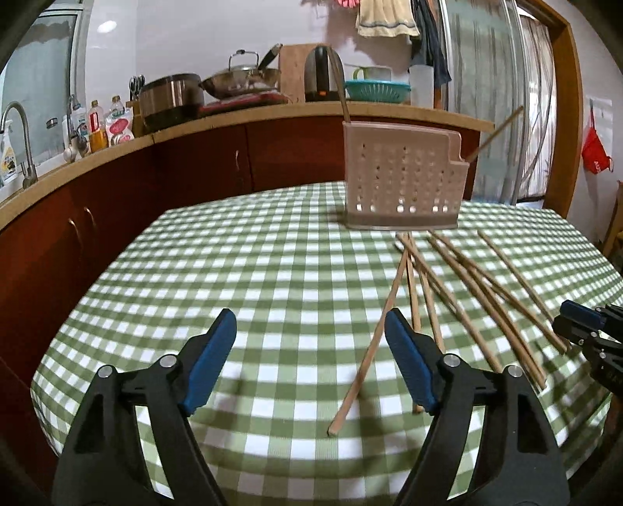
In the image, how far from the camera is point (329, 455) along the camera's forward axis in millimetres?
106

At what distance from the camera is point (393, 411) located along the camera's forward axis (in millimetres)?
128

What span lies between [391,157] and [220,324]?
0.27 metres

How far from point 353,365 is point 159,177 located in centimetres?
87.6

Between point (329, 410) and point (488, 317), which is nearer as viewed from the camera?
point (329, 410)

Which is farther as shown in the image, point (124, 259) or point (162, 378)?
point (124, 259)

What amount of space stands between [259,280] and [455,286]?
0.706ft

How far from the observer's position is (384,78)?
2.604 feet

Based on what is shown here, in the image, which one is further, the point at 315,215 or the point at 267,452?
the point at 315,215

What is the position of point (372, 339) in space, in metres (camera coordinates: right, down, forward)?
(0.050, 0.072, 0.182)

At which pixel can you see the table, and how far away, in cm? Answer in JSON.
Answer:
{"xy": [273, 241], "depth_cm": 32.2}

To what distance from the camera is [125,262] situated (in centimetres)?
29.6

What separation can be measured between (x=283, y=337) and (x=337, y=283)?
8.3 cm

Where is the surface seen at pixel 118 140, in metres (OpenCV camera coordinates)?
(-0.811, -0.468, 0.683)

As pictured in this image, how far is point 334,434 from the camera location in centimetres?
11.9

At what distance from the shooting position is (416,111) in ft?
1.78

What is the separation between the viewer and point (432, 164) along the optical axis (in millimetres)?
274

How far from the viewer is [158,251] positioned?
12.58 inches
